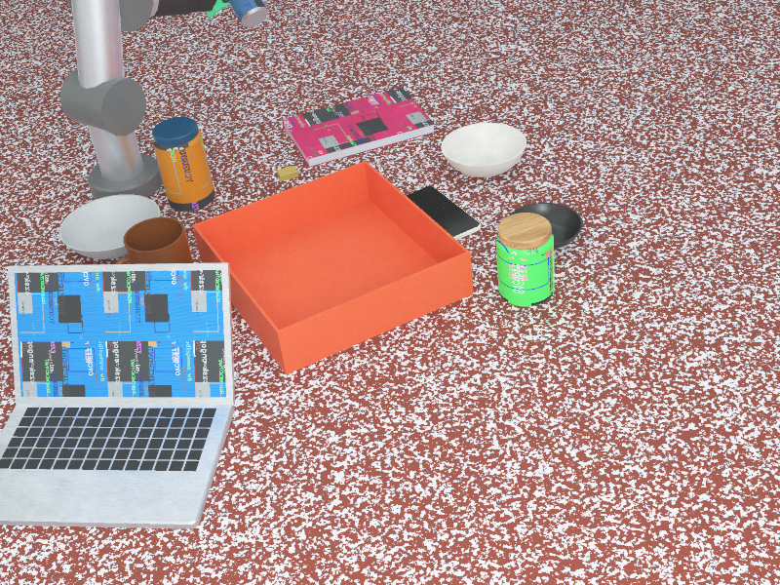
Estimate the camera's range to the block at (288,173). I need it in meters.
1.94
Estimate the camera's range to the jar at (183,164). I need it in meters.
1.84
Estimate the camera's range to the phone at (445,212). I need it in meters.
1.81
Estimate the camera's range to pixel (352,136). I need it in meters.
2.01
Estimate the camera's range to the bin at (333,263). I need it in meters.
1.73
